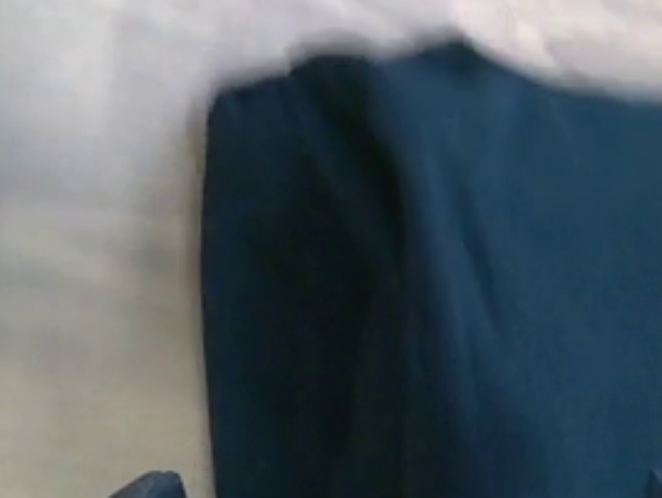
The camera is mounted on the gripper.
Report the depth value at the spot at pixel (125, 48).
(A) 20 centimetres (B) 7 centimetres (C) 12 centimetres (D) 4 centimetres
A
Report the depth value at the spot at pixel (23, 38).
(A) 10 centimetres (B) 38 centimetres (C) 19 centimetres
C
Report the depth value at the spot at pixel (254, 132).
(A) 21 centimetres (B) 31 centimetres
A
